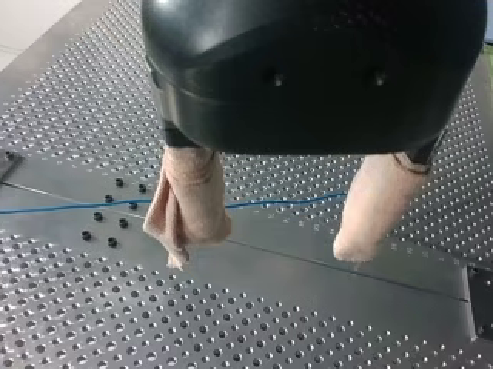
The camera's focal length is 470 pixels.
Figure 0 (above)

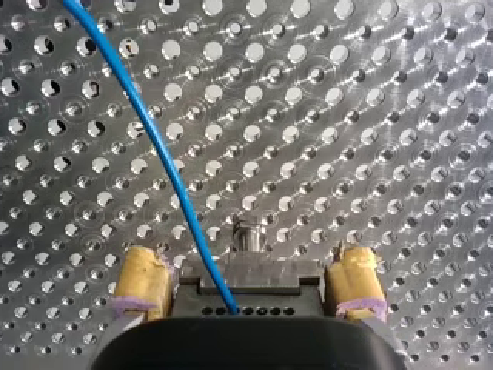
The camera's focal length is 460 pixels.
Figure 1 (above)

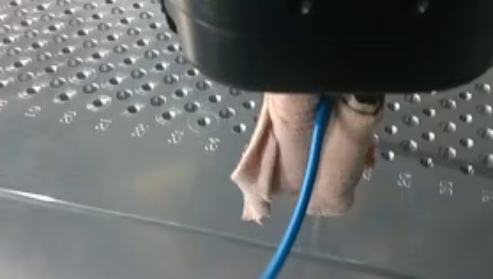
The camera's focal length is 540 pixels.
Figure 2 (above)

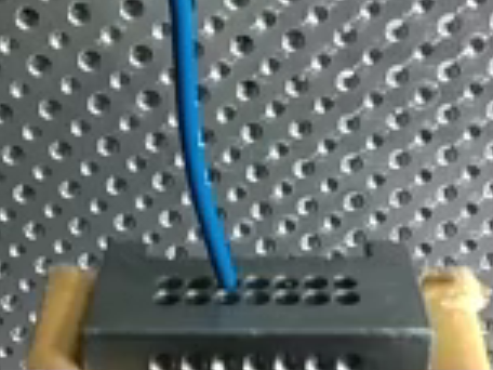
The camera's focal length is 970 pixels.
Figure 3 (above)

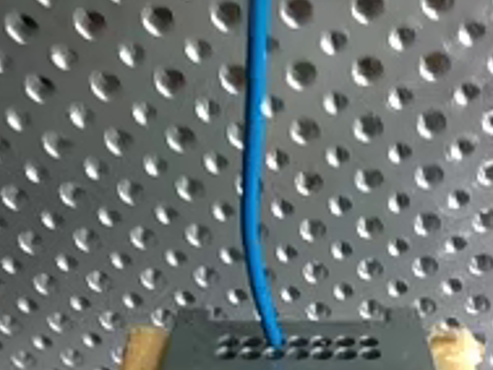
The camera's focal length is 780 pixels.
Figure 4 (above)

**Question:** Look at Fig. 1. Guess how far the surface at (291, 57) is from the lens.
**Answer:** Close to 223 mm.

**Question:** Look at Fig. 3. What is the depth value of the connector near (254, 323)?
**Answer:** The depth is 110 mm.

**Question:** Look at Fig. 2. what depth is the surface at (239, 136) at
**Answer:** I'd say 283 mm.

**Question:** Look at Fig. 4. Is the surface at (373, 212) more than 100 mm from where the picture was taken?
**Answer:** Yes

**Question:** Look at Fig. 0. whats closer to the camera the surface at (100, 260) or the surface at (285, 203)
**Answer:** The surface at (100, 260), by the look of it.

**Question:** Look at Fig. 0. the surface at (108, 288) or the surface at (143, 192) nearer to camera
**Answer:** The surface at (108, 288).

